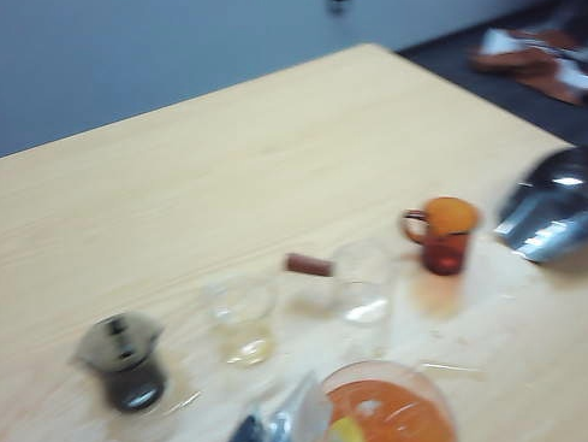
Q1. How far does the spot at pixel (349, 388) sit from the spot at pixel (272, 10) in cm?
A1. 208 centimetres

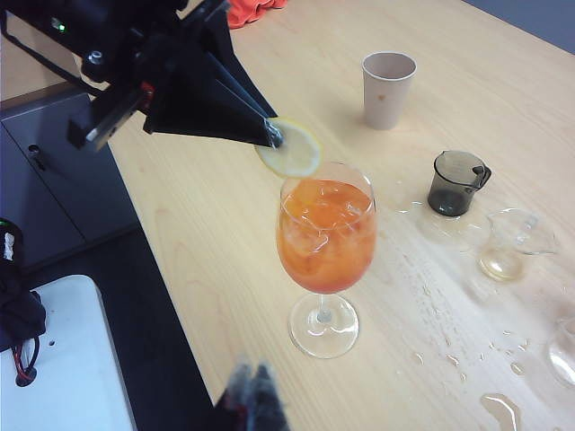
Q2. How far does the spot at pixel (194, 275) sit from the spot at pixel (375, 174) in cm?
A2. 28 centimetres

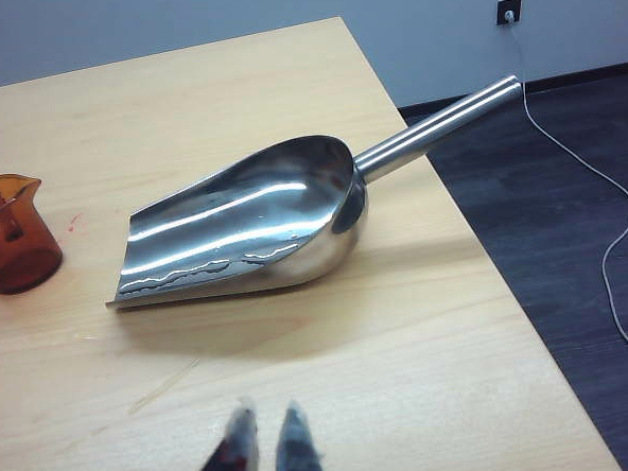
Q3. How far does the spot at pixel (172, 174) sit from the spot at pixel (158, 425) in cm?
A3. 24 centimetres

